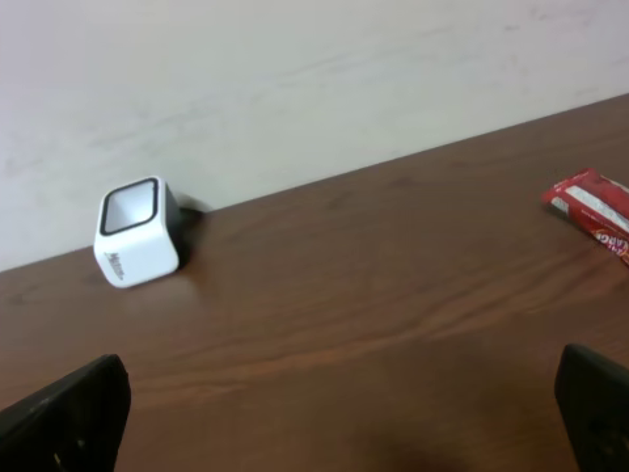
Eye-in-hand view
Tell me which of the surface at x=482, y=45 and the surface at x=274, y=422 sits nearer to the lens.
The surface at x=274, y=422.
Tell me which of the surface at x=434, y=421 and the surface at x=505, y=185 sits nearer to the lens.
The surface at x=434, y=421.
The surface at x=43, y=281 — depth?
Approximately 59.5 centimetres.
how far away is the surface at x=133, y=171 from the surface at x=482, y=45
Approximately 49.0 centimetres.
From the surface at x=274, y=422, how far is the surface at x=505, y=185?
Approximately 33.6 centimetres.
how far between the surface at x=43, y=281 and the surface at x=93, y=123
Approximately 22.6 centimetres.
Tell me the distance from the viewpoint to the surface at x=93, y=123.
Approximately 56.5 centimetres.
